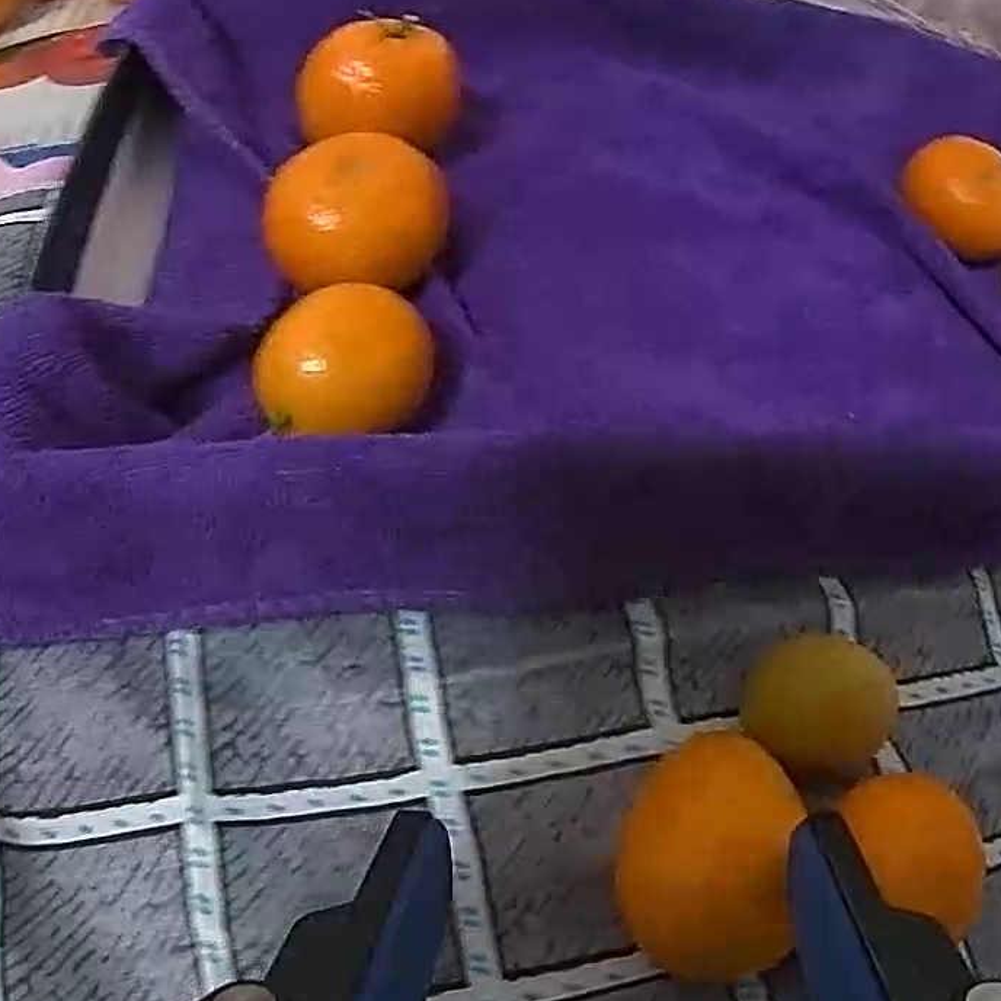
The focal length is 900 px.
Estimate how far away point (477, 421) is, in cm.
17.4
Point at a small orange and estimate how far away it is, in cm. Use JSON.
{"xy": [960, 184], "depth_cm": 23.4}
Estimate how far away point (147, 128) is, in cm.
18.5
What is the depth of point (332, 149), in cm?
16.7
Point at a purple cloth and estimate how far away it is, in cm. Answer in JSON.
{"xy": [718, 361], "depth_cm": 20.4}
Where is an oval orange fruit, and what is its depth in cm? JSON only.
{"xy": [702, 841], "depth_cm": 12.8}
